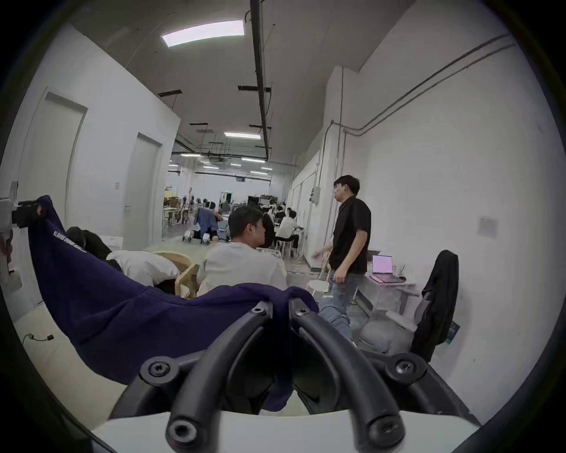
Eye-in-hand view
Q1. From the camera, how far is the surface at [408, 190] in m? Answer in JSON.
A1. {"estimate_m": 1.61}

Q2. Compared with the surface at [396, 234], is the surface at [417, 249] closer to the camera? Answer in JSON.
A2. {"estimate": true}

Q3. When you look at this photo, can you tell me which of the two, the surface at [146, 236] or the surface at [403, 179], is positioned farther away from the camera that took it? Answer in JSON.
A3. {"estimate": "surface at [146, 236]"}

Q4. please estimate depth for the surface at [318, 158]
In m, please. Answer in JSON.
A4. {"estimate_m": 3.50}

